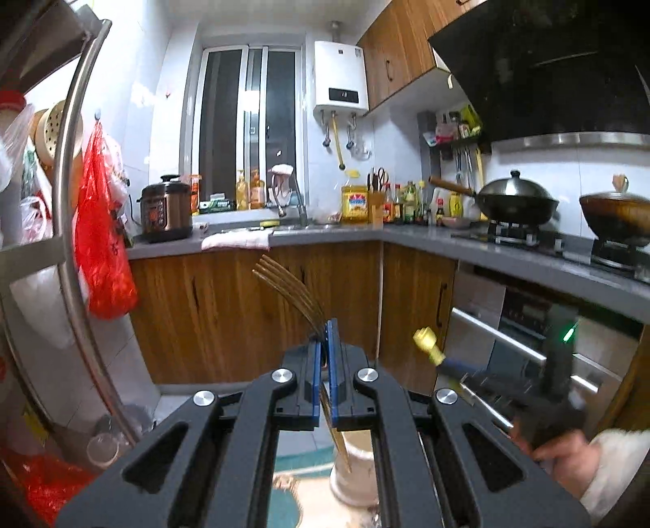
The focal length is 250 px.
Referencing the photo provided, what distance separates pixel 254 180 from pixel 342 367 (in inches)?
62.82

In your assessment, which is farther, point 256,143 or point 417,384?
point 256,143

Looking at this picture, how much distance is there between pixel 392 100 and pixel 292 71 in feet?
2.80

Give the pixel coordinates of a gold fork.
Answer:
(291,291)

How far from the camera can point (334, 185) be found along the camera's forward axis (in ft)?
5.04

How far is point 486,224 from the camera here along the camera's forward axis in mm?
1040

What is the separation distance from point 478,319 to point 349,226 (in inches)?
31.29

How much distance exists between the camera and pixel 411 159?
4.537 feet

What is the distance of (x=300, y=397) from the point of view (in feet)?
0.24

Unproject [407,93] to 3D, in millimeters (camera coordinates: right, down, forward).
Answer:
(460, -933, 1054)

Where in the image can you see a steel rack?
(63,170)

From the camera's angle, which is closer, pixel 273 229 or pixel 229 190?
pixel 273 229

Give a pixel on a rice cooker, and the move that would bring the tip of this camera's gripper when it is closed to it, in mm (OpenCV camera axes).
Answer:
(165, 213), offset (-677, -265, 788)

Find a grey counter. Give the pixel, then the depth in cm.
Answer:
(325, 234), 101.5 cm

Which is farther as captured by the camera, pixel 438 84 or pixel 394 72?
pixel 394 72

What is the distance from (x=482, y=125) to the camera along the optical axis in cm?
85.4

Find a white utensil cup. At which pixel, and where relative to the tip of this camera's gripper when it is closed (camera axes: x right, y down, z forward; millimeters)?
(352, 471), offset (34, 189, 74)

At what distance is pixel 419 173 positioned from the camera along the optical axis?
1411 millimetres

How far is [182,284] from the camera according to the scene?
3.028 feet

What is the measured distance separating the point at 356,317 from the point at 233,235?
666 mm

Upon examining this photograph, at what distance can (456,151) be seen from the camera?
3.736 ft

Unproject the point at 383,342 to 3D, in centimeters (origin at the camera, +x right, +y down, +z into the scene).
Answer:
(30.6, 37.8, 118.0)
